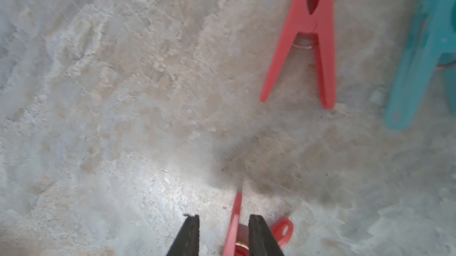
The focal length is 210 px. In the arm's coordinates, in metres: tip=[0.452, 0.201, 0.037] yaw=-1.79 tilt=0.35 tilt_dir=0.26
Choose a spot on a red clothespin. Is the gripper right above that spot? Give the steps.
Red clothespin: at (233, 247)
Spot straight below the gripper: (229, 207)
Gap right in the picture ~ 0.003 m
Gap up in the picture ~ -0.016 m
Picture right, in the arm's axes = (cos(yaw), sin(yaw)) = (cos(-1.79), sin(-1.79)) = (-0.217, -0.976)
Picture up, in the arm's axes = (-sin(yaw), cos(yaw)) = (0.976, -0.217)
Move = gap right * picture right + gap up * picture up = 0.003 * (-0.217, -0.976) + (-0.016) * (0.976, -0.217) = (-0.016, 0.001) m
New position = tip + move = (0.452, 0.201) + (-0.016, 0.001) = (0.436, 0.202) m
Length of the move = sqrt((-0.016)**2 + 0.001**2) = 0.016 m
Lined up (within 0.02 m)? 0.016 < 0.02, so yes
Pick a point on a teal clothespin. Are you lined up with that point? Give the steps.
Teal clothespin: at (446, 48)
Spot straight below the gripper: (229, 207)
Gap right in the picture ~ 0.077 m
Gap up in the picture ~ 0.072 m
Picture right, in the arm's axes = (cos(yaw), sin(yaw)) = (cos(-1.79), sin(-1.79)) = (-0.217, -0.976)
Picture up, in the arm's axes = (-sin(yaw), cos(yaw)) = (0.976, -0.217)
Move = gap right * picture right + gap up * picture up = 0.077 * (-0.217, -0.976) + 0.072 * (0.976, -0.217) = (0.054, -0.091) m
New position = tip + move = (0.452, 0.201) + (0.054, -0.091) = (0.506, 0.110) m
Length of the move = sqrt(0.054**2 + (-0.091)**2) = 0.106 m
Lined up (within 0.02 m)? 0.106 >= 0.02, so no
